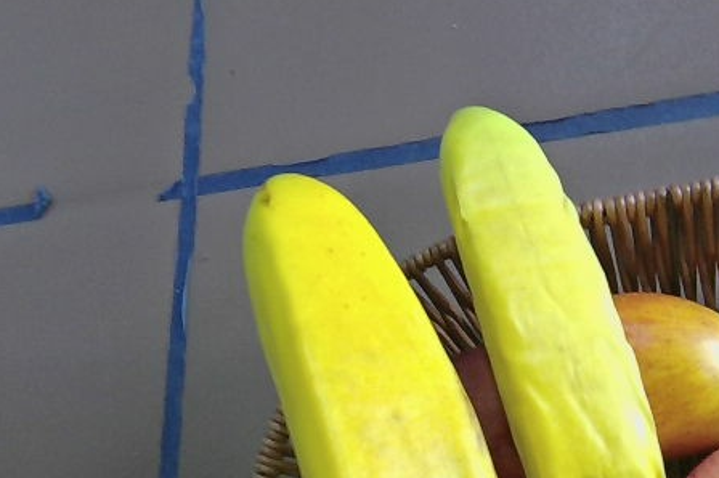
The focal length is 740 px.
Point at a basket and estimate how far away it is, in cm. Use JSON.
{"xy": [694, 243], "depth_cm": 24.5}
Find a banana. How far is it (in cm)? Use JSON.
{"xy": [565, 371], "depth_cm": 18.7}
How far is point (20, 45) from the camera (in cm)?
42.8
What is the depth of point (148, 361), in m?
0.351
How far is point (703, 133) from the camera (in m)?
0.285
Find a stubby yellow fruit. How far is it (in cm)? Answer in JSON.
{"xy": [708, 380], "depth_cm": 21.3}
